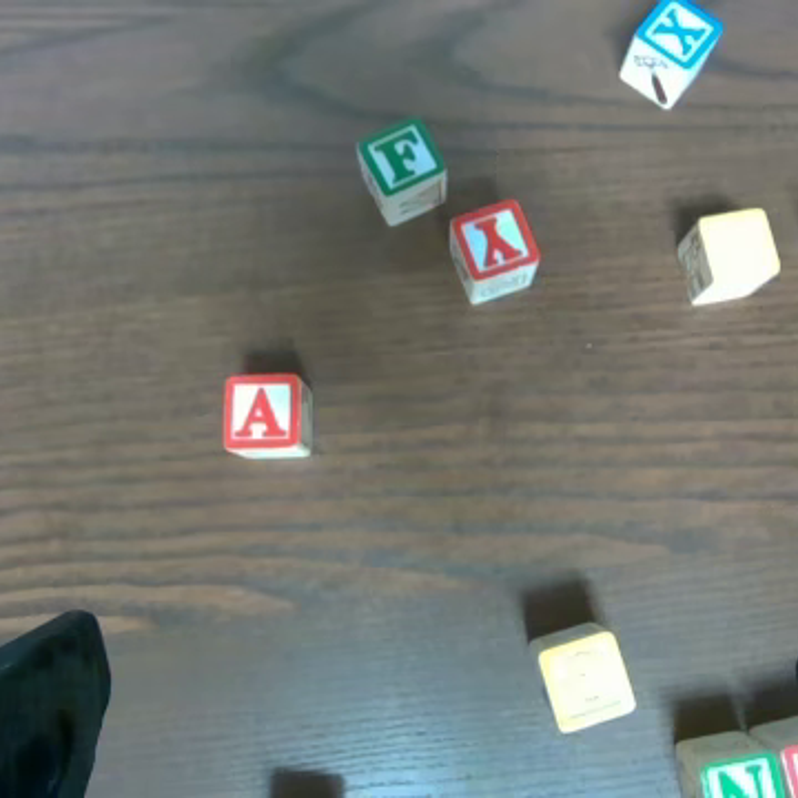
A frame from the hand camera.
the yellow-faced cube located at [579, 652] aperture needed: 3.1 cm
depth of the green-faced cube located at [402, 162]: 30.8 cm
the red-lettered cube located at [269, 411]_width: 3.4 cm
